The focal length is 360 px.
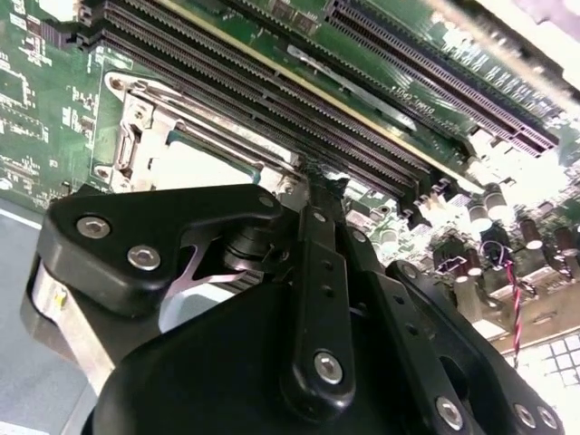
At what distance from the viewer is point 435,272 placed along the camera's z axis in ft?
0.633

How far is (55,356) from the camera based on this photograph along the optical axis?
0.182m

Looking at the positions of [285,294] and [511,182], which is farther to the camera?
[511,182]

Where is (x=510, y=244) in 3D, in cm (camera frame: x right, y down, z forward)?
(9.8, 1.3, 15.8)

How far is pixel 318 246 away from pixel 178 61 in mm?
88

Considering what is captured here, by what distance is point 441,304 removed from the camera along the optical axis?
0.106m

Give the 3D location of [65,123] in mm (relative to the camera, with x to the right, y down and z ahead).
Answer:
(-101, -42, 162)

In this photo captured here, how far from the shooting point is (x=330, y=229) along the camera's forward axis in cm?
11.4

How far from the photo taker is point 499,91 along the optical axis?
0.120 meters

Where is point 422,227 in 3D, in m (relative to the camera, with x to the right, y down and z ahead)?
(0.054, 0.005, 0.145)

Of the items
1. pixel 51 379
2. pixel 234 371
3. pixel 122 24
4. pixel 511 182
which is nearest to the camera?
pixel 234 371

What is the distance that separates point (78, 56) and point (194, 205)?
91 millimetres

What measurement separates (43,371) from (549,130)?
0.245m

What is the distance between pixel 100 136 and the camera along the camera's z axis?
0.164m

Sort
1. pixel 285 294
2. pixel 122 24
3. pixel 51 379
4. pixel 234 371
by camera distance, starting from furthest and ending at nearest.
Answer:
pixel 51 379 > pixel 122 24 > pixel 285 294 > pixel 234 371

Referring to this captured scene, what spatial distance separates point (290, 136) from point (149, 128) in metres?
0.058

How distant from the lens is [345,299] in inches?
3.24

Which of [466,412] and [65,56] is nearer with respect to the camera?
[466,412]

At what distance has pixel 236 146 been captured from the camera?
0.495 ft

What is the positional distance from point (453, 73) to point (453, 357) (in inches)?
3.25

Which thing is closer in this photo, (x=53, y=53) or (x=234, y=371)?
(x=234, y=371)

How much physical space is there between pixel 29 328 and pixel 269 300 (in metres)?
0.056

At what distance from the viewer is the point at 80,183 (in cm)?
19.0
